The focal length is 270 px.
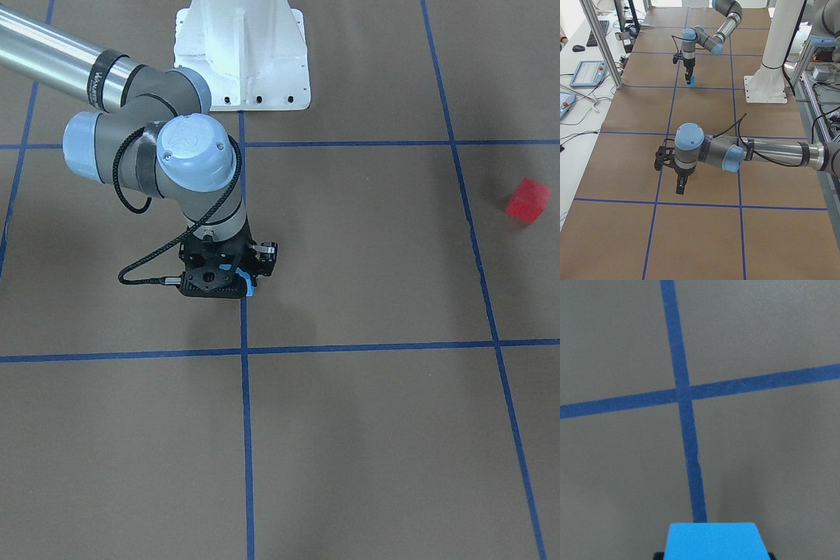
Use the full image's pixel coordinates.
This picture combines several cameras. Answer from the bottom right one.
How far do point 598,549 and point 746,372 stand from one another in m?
0.17

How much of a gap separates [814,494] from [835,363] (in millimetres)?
88

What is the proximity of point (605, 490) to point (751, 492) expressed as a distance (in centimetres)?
10.6

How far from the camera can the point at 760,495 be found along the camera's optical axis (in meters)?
0.19

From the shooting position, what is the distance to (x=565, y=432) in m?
0.20

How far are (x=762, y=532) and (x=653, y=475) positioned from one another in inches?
3.36

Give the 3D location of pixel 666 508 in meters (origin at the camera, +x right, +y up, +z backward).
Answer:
(-0.024, -0.063, -0.192)

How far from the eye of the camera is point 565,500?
0.652 feet

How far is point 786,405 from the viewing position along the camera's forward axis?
184mm

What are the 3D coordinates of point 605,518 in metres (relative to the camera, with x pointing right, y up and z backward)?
(-0.070, -0.073, -0.196)

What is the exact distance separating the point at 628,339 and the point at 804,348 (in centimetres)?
12.2

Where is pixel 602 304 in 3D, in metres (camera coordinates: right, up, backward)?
(-0.072, 0.085, -0.195)

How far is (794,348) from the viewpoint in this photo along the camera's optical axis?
0.600 ft

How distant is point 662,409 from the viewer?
192 mm

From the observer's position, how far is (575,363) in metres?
0.20

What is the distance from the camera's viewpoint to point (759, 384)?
18.5cm

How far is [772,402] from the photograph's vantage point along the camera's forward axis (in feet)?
0.60

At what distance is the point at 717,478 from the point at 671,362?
0.287 ft
